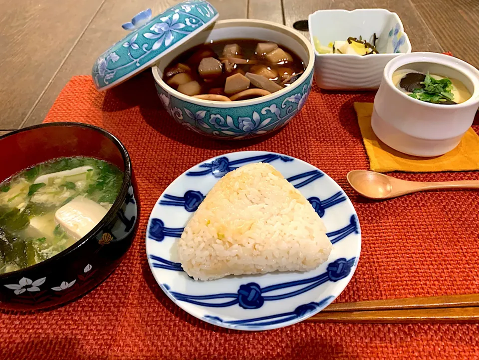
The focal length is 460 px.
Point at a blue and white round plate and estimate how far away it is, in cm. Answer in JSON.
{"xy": [254, 289], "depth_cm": 32.0}
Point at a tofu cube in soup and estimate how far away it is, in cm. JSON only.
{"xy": [80, 216], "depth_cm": 32.5}
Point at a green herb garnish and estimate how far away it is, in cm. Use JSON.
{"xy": [434, 90], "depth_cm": 39.4}
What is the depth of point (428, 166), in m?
0.402
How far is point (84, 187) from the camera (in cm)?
35.4
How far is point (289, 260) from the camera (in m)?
0.316
